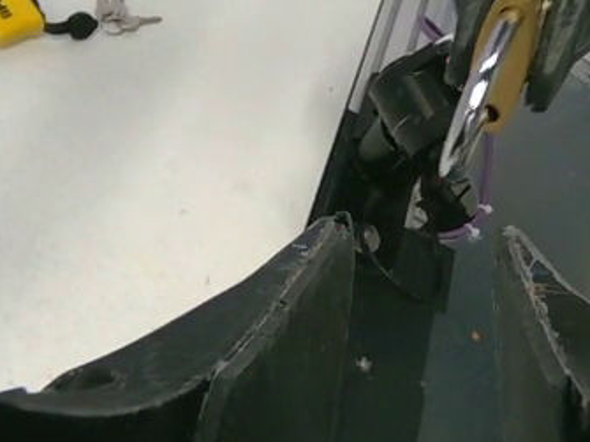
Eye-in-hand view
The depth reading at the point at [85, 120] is 60.9 centimetres.
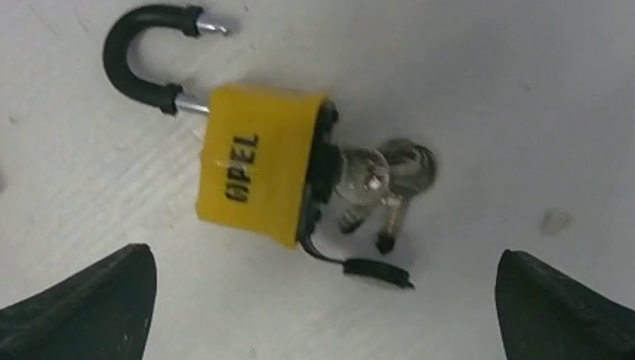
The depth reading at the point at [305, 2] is 21.4 centimetres.
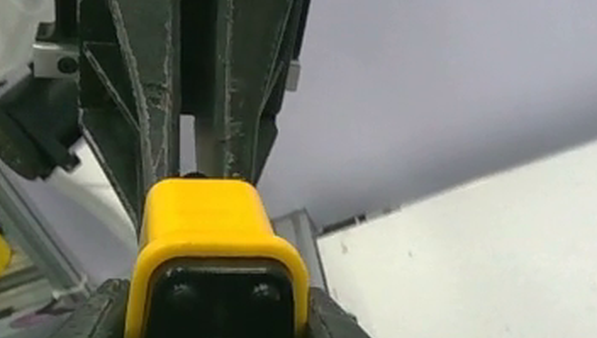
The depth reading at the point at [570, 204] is 76.4 centimetres.
